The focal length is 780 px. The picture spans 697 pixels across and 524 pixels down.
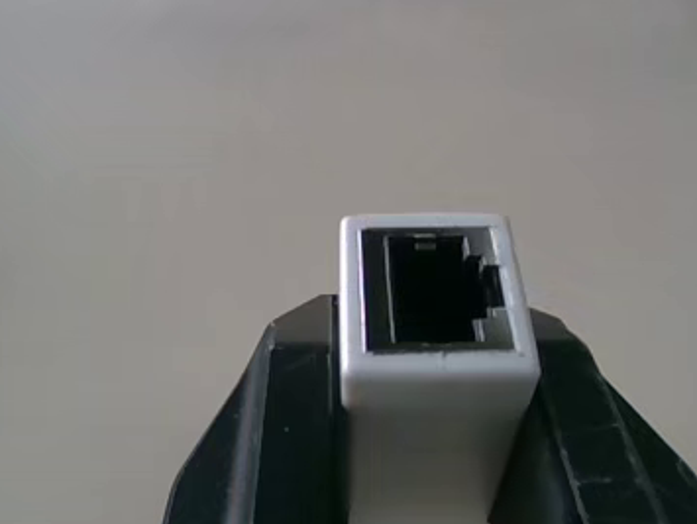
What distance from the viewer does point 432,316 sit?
0.081m

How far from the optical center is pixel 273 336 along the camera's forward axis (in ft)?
0.254

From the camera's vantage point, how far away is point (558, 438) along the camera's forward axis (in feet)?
0.213

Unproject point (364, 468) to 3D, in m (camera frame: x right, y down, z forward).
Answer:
(0.002, 0.020, 0.076)

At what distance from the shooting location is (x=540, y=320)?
0.082 meters

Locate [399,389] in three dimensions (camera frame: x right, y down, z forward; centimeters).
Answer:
(0.4, 1.1, 6.8)

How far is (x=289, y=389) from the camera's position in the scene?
0.230 ft

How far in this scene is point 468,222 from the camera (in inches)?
3.14

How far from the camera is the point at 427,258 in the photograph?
0.079 meters

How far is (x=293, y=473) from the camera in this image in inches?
2.46

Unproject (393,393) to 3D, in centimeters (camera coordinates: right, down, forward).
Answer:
(0.4, 1.2, 6.9)

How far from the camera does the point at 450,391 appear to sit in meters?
0.069
